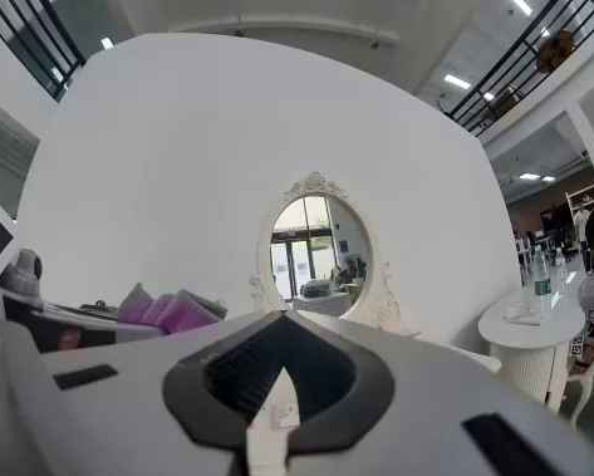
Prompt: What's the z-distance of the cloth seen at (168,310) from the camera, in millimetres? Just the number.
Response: 132

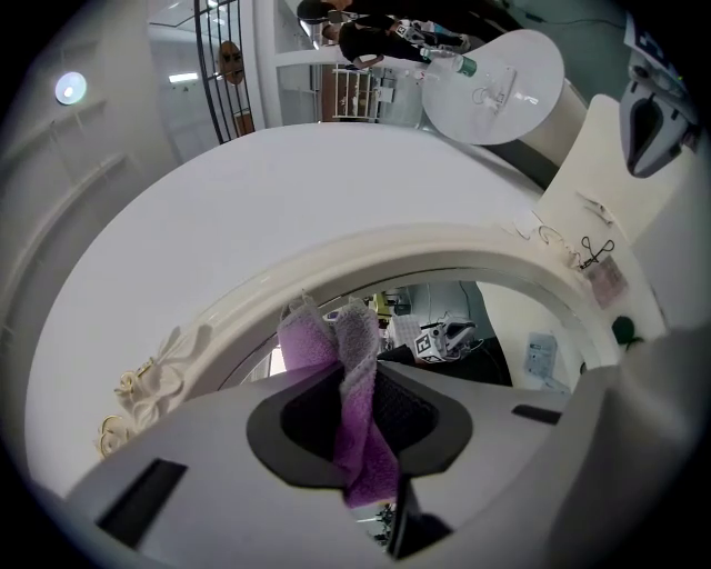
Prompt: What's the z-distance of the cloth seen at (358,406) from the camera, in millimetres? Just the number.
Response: 79

